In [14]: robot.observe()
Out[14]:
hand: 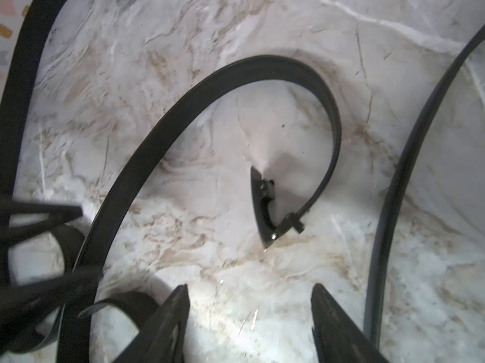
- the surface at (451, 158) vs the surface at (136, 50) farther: surface at (136, 50)
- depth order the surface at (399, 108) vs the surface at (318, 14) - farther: surface at (318, 14)
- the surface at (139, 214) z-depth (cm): 26.5
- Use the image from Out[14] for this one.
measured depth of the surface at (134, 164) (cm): 25.0
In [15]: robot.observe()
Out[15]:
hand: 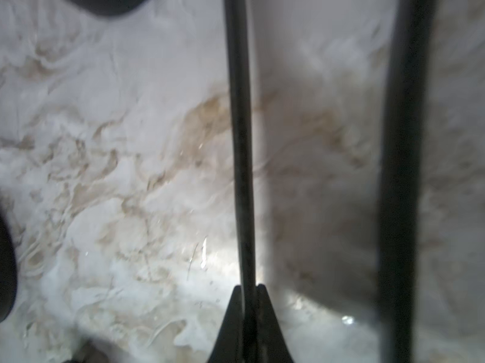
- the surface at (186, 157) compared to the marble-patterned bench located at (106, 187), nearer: surface at (186, 157)
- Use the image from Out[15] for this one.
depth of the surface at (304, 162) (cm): 9.9
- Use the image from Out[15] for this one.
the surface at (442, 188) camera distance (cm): 7.9
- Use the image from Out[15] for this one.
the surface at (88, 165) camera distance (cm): 15.9
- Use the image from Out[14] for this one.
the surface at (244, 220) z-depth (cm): 21.5
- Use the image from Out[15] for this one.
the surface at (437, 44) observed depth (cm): 7.6
